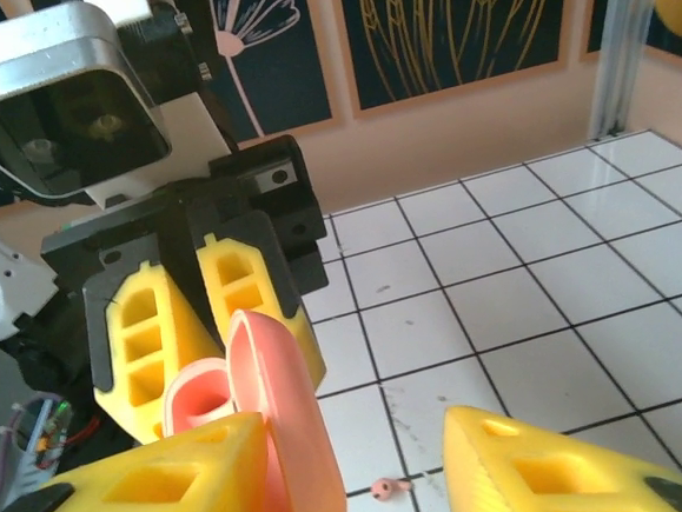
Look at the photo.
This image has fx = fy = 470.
the point at <590, 363> distance from viewpoint - 42.6 cm.
depth reading for the point at <495, 220> - 61.1 cm.
the point at <21, 40> z distance from camera - 10.7 cm.
camera range to the point at <412, 298> - 53.3 cm.
camera-nearest of the point at <401, 152> and the point at <85, 52> - The point at <85, 52>.
the point at <21, 207> observed depth - 68.6 cm.
distance between the point at <590, 363> and the point at <412, 298> - 19.0 cm.
